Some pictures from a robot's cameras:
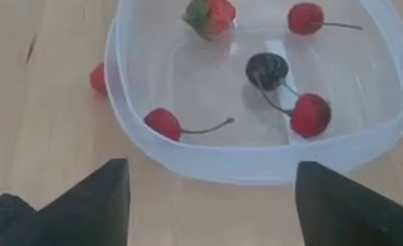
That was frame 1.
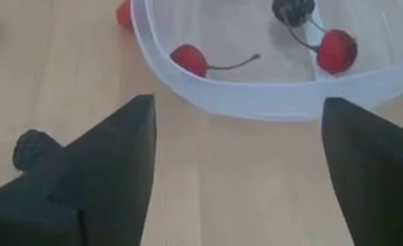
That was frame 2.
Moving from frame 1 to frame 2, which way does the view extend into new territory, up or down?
down
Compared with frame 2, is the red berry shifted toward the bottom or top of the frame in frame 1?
bottom
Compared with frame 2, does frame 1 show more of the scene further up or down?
up
